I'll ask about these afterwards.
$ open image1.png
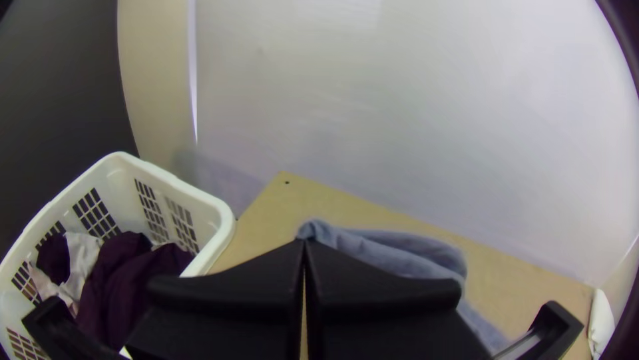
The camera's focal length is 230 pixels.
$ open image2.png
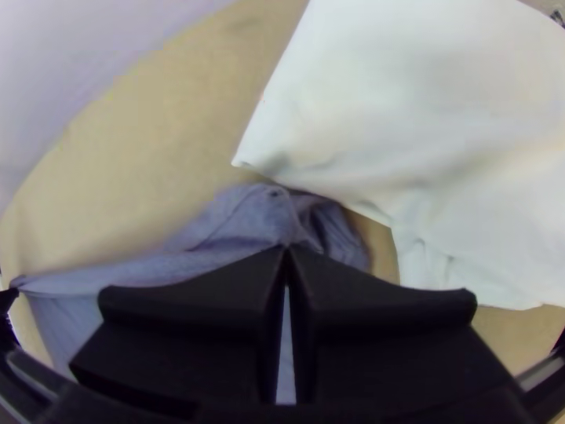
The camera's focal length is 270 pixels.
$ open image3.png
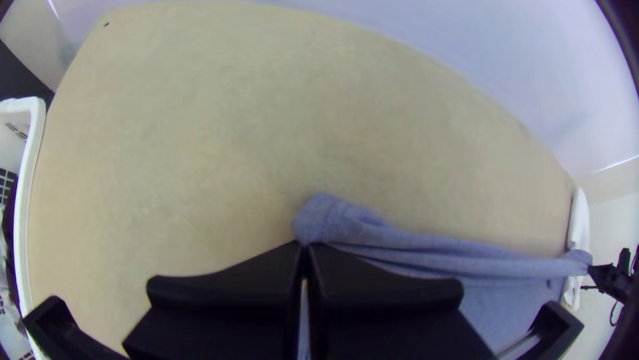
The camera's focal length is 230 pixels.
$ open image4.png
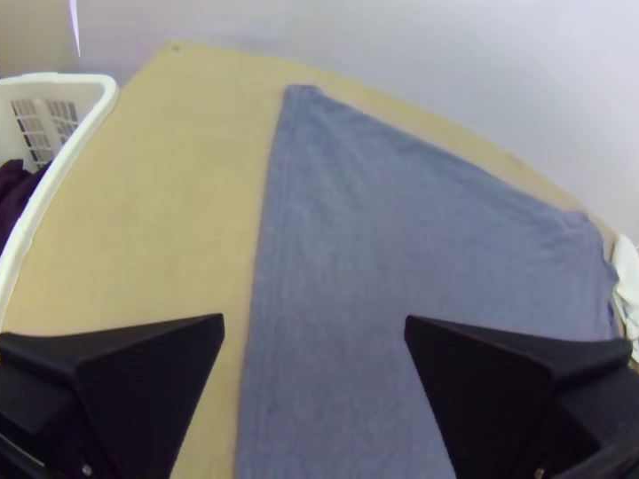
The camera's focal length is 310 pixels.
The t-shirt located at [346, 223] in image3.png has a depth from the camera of 13.5 cm.
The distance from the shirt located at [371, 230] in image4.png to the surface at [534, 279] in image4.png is 24.9 cm.
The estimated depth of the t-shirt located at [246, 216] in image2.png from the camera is 19.5 cm.
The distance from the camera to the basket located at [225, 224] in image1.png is 29.3 cm.
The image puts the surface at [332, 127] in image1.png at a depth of 46.4 cm.
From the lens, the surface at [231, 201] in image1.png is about 76.8 cm away.
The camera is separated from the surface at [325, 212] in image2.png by 18.2 cm.
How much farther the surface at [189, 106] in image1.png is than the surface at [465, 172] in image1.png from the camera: 23.6 cm.
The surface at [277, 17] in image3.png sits 16.4 cm from the camera.
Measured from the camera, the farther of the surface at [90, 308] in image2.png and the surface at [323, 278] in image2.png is the surface at [90, 308] in image2.png.
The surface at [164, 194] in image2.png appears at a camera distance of 23.1 cm.
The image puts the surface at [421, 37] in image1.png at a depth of 29.3 cm.
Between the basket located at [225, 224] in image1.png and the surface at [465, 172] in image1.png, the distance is 45.0 cm.
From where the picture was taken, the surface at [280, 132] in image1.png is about 52.3 cm away.
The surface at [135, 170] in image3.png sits 12.3 cm from the camera.
